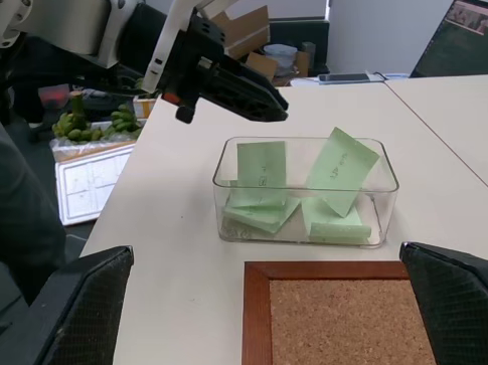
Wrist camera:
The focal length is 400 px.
**Am I right that the green note at pixel (346, 161) is wider than 8 centimetres? Reply YES or NO.**
NO.

**Looking at this photo, what's the depth of the green note at pixel (346, 161), in centimeters? Just the number.**
36.2

